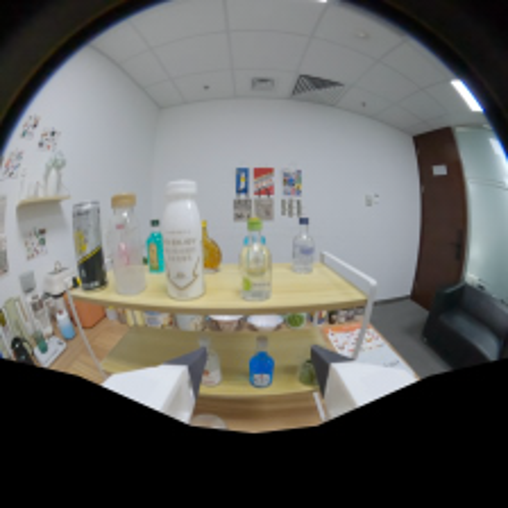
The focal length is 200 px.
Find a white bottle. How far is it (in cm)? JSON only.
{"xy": [182, 241], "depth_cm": 22.2}
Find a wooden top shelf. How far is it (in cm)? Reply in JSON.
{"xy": [216, 298], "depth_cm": 24.6}
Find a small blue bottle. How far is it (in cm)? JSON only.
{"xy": [261, 366], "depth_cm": 26.9}
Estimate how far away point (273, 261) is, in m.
2.121
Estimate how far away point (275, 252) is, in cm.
210.2
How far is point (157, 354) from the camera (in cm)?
34.2
